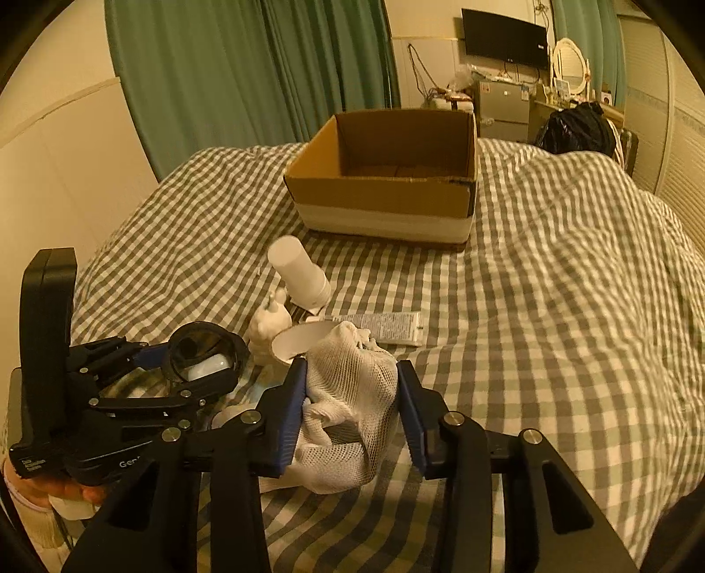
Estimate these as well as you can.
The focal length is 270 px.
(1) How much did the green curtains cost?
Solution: I can't tell the price of the curtains from a photo.
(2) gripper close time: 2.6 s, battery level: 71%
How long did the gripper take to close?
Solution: 2.6 s
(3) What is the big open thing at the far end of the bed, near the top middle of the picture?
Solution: It is an empty-looking cardboard box.
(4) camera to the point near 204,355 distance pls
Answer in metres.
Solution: ~0.19 meters
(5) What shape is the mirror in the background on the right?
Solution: The mirror is oval.
